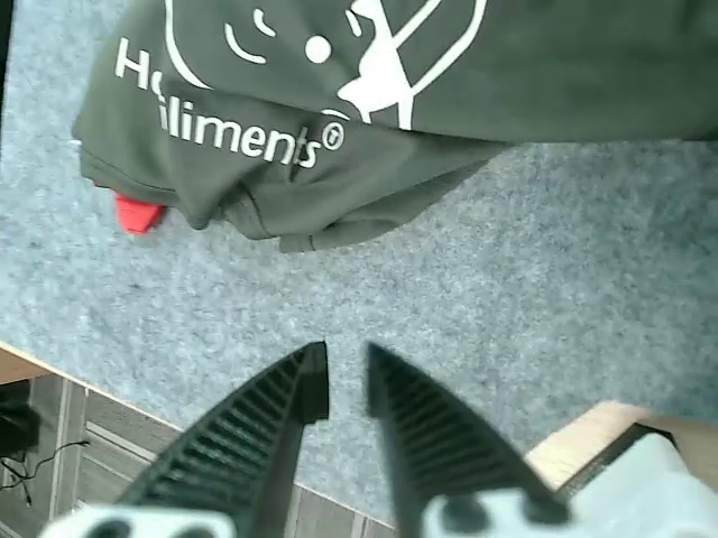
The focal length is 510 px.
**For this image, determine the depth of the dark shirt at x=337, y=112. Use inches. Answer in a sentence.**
The camera sees the dark shirt at x=337, y=112 at a depth of 8.3 inches.

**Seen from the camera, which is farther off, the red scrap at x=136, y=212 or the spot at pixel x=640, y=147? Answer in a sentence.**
Depth comparison of the red scrap at x=136, y=212 and the spot at pixel x=640, y=147: the farther is the red scrap at x=136, y=212.

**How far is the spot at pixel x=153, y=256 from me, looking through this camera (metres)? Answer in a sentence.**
The distance between the lens and the spot at pixel x=153, y=256 is 0.308 metres.

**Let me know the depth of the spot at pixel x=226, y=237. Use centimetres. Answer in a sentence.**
In camera coordinates, the spot at pixel x=226, y=237 has a depth of 28.3 centimetres.

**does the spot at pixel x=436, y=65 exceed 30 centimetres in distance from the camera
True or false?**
false

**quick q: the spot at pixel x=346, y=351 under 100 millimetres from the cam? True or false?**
false

